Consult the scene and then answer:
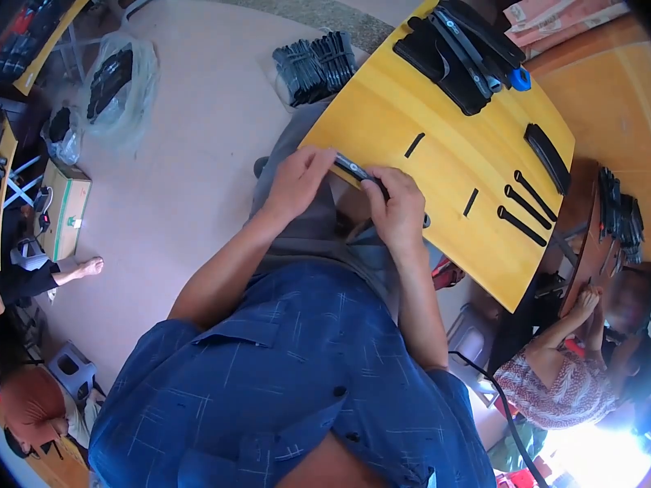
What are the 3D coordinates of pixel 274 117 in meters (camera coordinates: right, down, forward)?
(-0.181, -0.448, 0.795)

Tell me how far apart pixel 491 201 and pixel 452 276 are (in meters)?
0.61

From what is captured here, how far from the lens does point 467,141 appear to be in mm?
399

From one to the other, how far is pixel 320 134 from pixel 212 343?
0.34 meters

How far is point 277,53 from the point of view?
26.25 inches

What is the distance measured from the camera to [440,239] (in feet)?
1.39

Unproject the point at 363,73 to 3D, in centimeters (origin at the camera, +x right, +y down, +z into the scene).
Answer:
(6.7, -29.7, 36.2)

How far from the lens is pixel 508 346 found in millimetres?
672

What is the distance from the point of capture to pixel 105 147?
68.8 cm

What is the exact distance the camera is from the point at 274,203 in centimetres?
33.8

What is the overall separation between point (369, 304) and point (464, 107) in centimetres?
40.4

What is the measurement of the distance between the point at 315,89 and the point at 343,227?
0.51m

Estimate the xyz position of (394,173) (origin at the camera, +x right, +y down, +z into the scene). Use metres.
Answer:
(0.098, -0.099, 0.338)

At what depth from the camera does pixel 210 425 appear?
5.23 inches

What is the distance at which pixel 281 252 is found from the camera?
51.0cm

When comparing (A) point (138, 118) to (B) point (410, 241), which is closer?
(B) point (410, 241)

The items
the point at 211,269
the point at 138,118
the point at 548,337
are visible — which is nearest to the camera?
the point at 211,269

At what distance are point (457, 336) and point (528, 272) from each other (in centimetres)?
67.5

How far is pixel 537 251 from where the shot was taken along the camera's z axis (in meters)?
0.44

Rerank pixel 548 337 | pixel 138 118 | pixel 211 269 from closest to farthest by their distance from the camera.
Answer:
1. pixel 211 269
2. pixel 548 337
3. pixel 138 118

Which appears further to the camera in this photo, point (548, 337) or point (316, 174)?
point (548, 337)

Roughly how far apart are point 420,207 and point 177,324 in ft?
1.23
